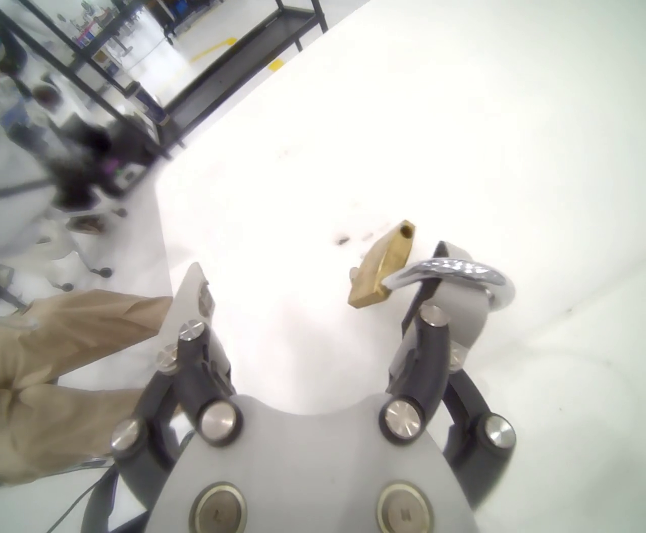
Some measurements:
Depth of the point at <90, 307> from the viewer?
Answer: 553 millimetres.
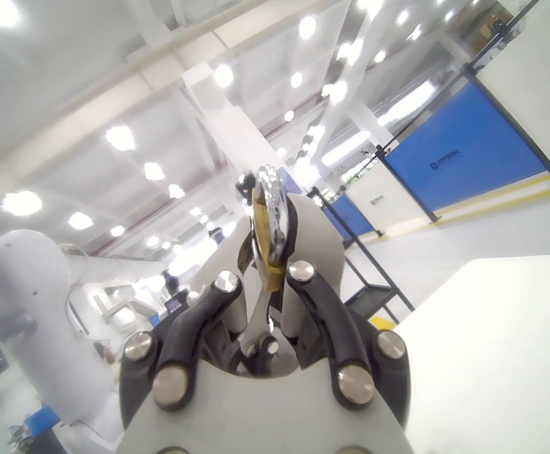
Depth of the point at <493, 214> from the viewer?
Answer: 2017 millimetres.
